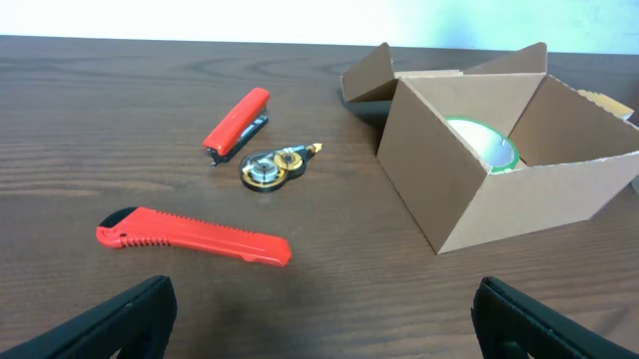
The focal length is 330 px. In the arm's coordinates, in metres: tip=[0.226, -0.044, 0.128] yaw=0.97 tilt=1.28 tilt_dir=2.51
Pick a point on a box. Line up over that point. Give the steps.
Box: at (473, 205)
Spot straight below the gripper: below the image
Error right in the image: about 0.122 m
Error up in the image: about 0.116 m
Image right, in the arm's axes = (cos(yaw), sin(yaw)) = (cos(0.97), sin(0.97)) = (0.565, 0.825)
Image up, in the arm's axes = (-sin(yaw), cos(yaw)) = (-0.825, 0.565)
Move = error right * image right + error up * image up = 0.122 * (0.565, 0.825) + 0.116 * (-0.825, 0.565) = (-0.027, 0.166) m
New position = tip + move = (0.226, -0.044) + (-0.027, 0.166) = (0.199, 0.122) m
Length of the move = sqrt((-0.027)^2 + 0.166^2) = 0.168 m
Already lined up (within 0.02 m)? 0.168 >= 0.02, so no
